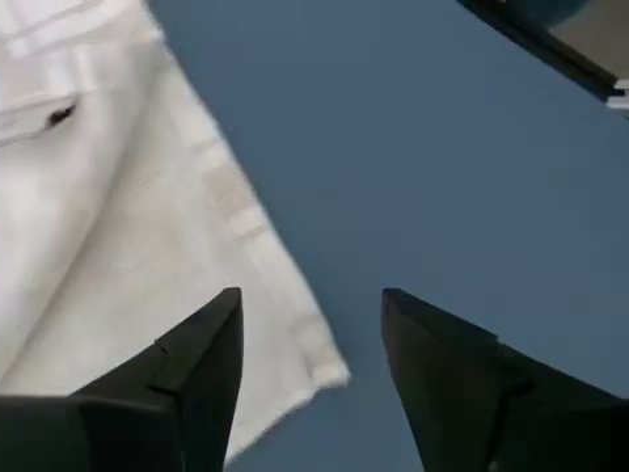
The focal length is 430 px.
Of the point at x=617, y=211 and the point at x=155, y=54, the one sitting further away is the point at x=617, y=211.
